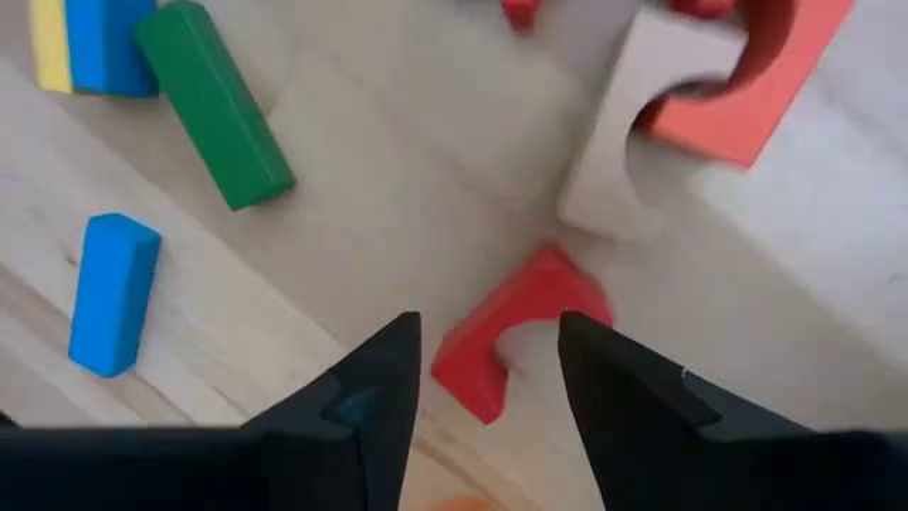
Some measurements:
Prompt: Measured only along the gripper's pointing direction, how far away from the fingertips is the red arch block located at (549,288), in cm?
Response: Around 3.6 cm to go.

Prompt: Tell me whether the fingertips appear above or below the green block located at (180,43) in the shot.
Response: In the shot, the fingertips are below the green block located at (180,43).

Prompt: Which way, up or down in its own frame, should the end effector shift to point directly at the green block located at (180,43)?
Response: In the gripper frame, pointing straight at the green block located at (180,43) requires the gripper to move up.

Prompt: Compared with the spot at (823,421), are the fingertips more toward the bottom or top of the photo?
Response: The fingertips are nearer the top of the photo than the spot at (823,421).

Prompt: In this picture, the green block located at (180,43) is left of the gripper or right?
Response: My answer: left.

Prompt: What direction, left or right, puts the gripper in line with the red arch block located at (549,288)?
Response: It's right for the red arch block located at (549,288).

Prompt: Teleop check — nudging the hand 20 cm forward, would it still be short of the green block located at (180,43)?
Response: nope

